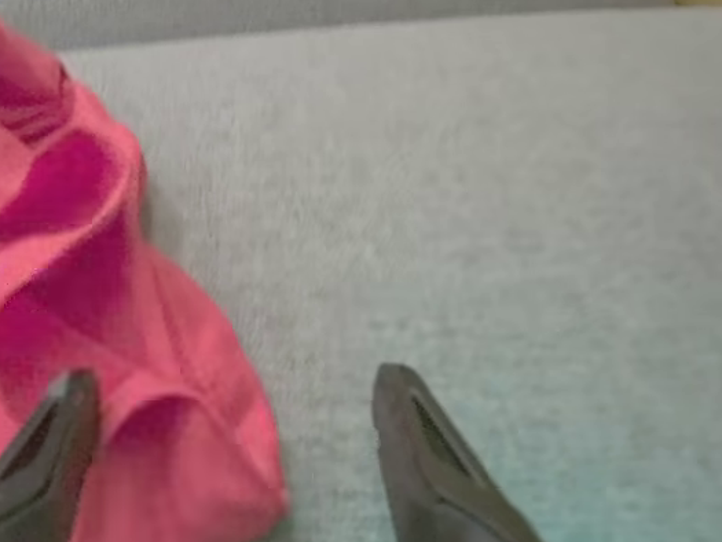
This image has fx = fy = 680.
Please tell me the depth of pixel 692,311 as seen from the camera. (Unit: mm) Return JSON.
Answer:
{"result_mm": 143}
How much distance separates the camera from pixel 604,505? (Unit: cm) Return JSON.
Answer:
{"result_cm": 11.1}
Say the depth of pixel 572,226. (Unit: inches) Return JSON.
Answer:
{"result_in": 6.3}
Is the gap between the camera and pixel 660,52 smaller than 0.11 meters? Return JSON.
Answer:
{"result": false}
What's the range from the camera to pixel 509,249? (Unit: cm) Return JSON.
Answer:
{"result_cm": 15.2}
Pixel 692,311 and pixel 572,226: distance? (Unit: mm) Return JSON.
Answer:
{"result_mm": 29}
